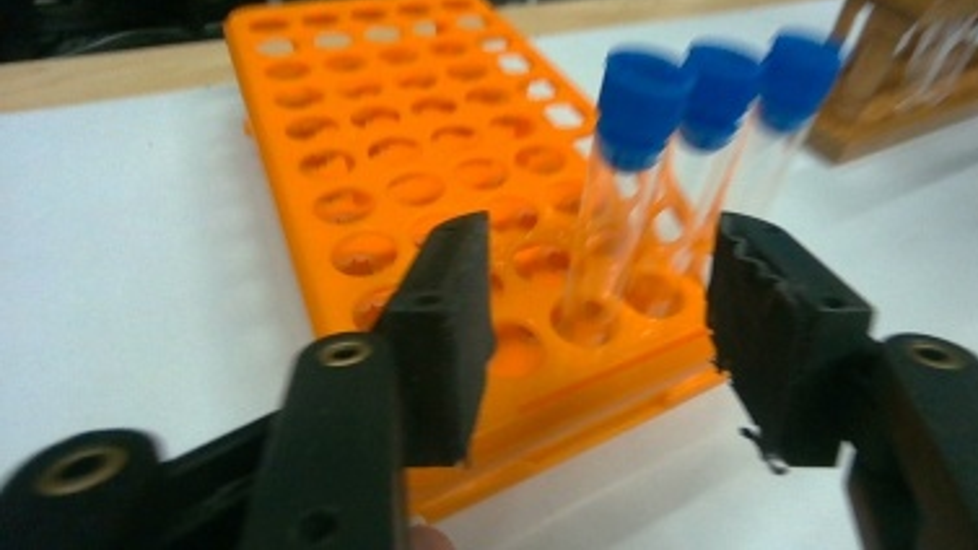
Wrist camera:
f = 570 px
[request] Please compute the straight-line distance between the orange rack at x=418, y=118 and the blue cap at x=647, y=84. Report lengths in cm. Just the number.
[reply] 13.1
[request] how long is the blue cap at x=647, y=84 actually, not in the image
Report lengths in cm. Just the number.
[reply] 2.2
[request] the blue cap at x=647, y=84 how wide
Report lengths in cm. Just the number.
[reply] 1.5
